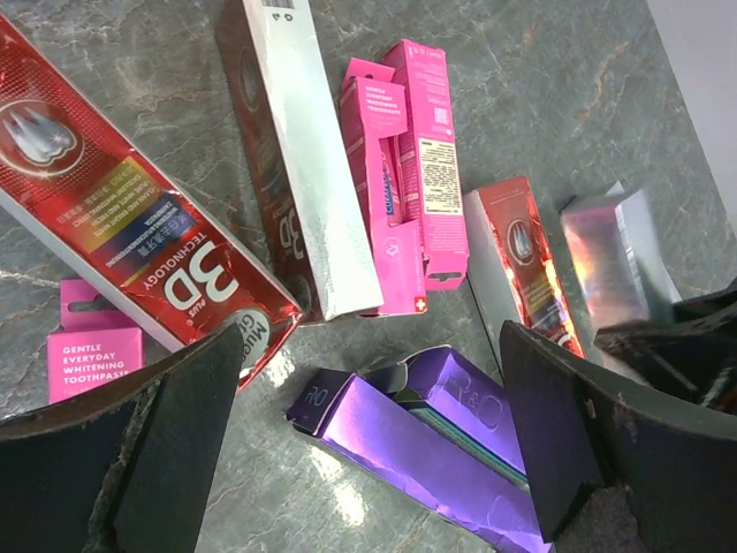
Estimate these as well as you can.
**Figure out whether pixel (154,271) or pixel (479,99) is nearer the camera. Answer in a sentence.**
Pretty sure it's pixel (154,271).

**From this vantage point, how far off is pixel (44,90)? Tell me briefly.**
Depth: 7.9 inches.

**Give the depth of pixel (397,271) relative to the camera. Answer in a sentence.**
Its depth is about 11.4 inches.

